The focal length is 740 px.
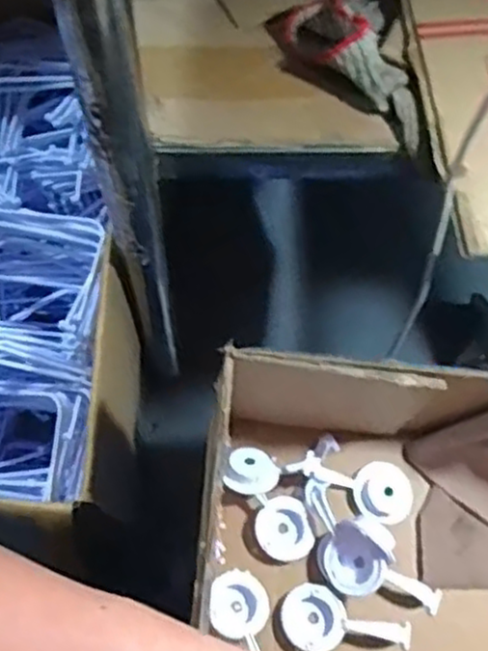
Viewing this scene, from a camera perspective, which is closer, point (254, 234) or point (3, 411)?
point (3, 411)

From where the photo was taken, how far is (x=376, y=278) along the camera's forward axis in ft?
2.761

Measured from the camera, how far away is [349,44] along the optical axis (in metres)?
0.447

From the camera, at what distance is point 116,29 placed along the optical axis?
337mm

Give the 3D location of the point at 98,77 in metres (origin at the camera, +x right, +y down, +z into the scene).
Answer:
(-0.073, -0.125, 0.366)

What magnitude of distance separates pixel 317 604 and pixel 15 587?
258mm

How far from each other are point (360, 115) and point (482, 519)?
11.22 inches

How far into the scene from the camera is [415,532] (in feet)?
1.721

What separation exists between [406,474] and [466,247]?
0.191 metres

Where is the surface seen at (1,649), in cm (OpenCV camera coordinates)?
(-9.2, 12.3, 27.4)

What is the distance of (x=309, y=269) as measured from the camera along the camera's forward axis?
0.862 meters

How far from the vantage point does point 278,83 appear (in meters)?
0.485

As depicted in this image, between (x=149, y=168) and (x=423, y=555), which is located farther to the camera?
(x=423, y=555)

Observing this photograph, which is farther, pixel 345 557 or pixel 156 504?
pixel 156 504

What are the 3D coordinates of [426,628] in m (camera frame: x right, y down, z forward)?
(0.119, 0.200, 0.504)

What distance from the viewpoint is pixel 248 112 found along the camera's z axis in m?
0.472

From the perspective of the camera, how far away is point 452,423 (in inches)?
19.82

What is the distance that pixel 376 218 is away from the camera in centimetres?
79.8

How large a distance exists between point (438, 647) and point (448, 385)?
0.185m

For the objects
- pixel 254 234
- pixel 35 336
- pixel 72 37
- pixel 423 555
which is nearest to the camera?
pixel 72 37

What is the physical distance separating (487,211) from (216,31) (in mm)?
216

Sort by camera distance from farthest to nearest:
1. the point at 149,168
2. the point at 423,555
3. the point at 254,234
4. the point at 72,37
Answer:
the point at 254,234
the point at 423,555
the point at 149,168
the point at 72,37

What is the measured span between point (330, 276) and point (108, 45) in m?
0.547
